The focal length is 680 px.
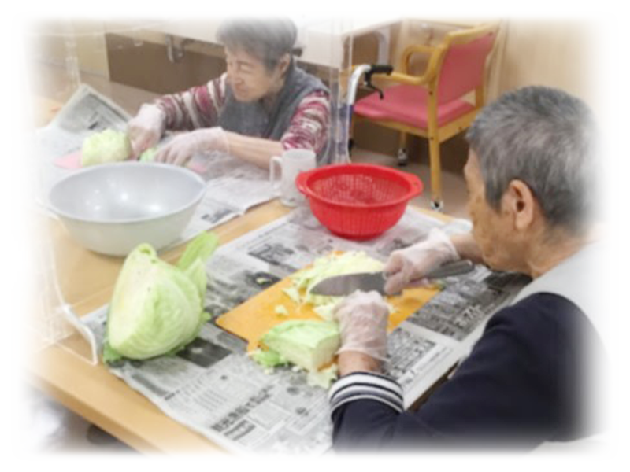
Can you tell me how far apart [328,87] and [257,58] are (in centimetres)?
22

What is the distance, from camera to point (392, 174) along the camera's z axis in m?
1.57

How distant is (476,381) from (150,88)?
1427 mm

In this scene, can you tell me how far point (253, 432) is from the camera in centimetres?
92

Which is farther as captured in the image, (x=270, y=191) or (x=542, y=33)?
(x=542, y=33)

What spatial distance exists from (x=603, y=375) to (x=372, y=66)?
4.12 feet

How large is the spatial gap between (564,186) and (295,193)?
0.80 m

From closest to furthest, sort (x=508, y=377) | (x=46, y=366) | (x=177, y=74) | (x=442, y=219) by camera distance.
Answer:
(x=508, y=377)
(x=46, y=366)
(x=442, y=219)
(x=177, y=74)

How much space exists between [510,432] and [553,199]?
306 millimetres

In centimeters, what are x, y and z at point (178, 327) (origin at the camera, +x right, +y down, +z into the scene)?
(-21, 14, 104)

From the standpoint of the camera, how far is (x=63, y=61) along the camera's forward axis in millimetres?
1861

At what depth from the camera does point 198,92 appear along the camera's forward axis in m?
1.94

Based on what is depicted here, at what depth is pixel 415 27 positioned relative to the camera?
11.3ft

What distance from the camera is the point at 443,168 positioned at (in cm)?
371

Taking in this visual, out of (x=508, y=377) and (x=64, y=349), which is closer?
(x=508, y=377)

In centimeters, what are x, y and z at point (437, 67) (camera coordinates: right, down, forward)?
(52, -72, 288)

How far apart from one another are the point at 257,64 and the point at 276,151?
27cm

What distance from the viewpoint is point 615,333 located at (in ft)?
2.74

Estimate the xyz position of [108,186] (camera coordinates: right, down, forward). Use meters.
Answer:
(-0.46, -0.11, 1.50)

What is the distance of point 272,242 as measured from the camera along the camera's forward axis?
1.44 meters

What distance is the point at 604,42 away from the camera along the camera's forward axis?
3.10m

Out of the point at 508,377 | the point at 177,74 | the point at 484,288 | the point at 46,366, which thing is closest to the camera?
the point at 508,377
